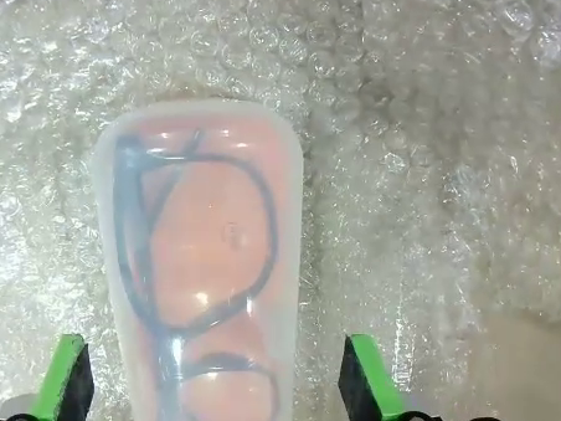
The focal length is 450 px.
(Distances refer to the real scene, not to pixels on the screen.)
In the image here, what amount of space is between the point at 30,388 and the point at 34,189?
91 mm

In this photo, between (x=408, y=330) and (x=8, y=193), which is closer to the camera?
(x=8, y=193)

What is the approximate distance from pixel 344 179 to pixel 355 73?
0.108ft

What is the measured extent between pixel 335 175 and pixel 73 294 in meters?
0.101

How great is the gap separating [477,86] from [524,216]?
0.127ft

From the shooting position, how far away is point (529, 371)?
121 millimetres

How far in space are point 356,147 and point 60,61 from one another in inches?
3.78

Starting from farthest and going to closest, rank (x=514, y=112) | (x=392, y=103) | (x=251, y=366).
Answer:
(x=251, y=366)
(x=392, y=103)
(x=514, y=112)

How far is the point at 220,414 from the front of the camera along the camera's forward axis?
159 mm

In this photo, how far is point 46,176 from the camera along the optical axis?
5.29 inches

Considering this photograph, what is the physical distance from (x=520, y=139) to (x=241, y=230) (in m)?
0.085

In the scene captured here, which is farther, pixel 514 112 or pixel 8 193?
pixel 8 193

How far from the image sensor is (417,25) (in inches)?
4.73

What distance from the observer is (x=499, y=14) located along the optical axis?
0.104 metres

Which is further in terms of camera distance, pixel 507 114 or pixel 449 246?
pixel 449 246

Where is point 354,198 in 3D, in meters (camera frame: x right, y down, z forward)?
(0.023, -0.004, 0.141)

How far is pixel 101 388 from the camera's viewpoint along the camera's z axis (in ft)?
0.539

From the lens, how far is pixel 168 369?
0.148 meters

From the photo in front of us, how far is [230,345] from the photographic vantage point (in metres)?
0.148

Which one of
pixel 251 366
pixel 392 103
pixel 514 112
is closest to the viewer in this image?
pixel 514 112

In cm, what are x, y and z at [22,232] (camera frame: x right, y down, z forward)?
(-9.0, 0.7, 13.9)

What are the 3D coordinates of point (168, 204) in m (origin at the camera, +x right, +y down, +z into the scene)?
(-0.033, -0.002, 0.129)

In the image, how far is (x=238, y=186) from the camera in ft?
0.426
